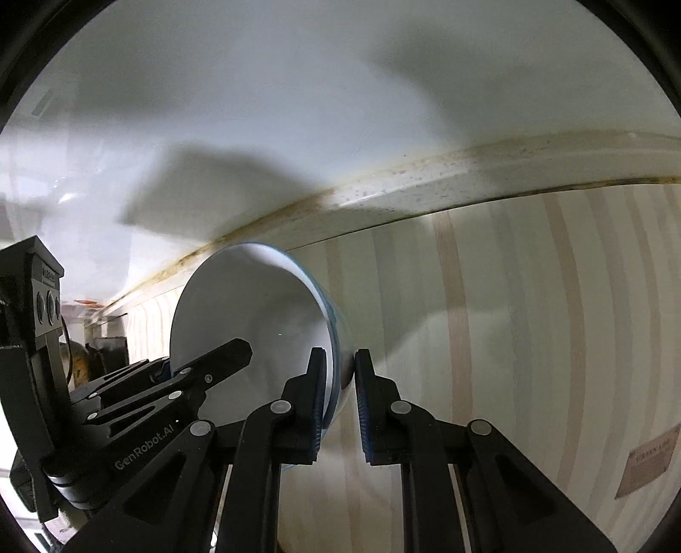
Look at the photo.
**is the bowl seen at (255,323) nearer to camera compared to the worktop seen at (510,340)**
Nope.

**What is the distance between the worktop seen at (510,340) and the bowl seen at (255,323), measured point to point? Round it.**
Roughly 16 centimetres.

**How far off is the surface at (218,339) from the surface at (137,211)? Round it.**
About 12 centimetres apart.

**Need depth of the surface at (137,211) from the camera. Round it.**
Close to 15 centimetres.

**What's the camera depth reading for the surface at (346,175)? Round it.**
It's 15 centimetres away.

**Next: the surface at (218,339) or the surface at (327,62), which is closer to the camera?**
Pretty sure it's the surface at (327,62).

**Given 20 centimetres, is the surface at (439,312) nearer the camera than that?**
Yep.

